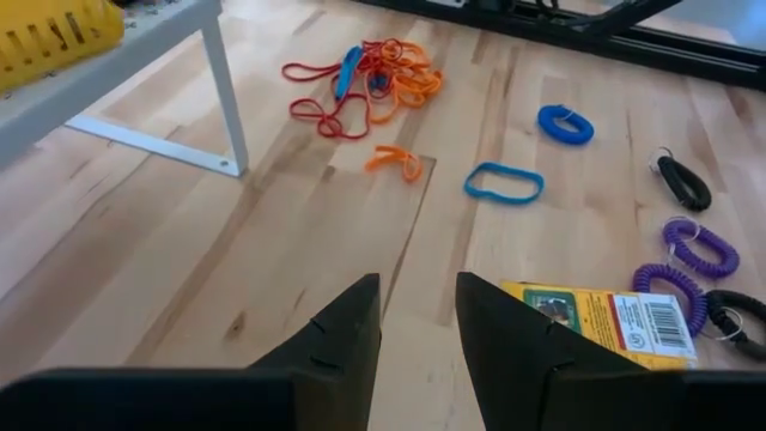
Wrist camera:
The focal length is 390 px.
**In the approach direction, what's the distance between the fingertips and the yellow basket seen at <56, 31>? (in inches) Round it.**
3 in.

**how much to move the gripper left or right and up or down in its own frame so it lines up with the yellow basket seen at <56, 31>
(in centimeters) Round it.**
Left: 14 cm / up: 7 cm.

